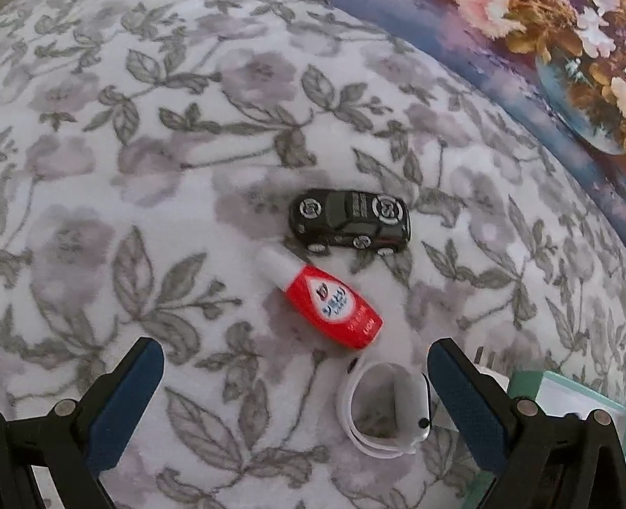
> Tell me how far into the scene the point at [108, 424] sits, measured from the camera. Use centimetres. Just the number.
6.0
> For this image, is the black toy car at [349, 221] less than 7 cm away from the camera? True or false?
false
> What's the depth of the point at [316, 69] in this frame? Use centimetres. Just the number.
23.1
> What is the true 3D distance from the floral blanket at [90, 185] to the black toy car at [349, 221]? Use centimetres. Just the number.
16.2
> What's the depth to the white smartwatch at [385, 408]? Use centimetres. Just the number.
16.6
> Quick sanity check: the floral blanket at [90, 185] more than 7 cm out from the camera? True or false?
true
